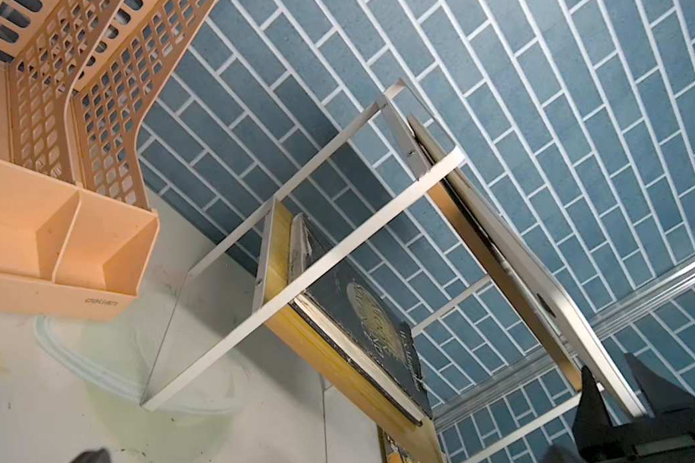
Seen from the camera, the dark-covered book at pixel column 361, row 327 lies at a depth of 0.448m.
Measured against the claw, the dark-covered book at pixel column 361, row 327 lies right.
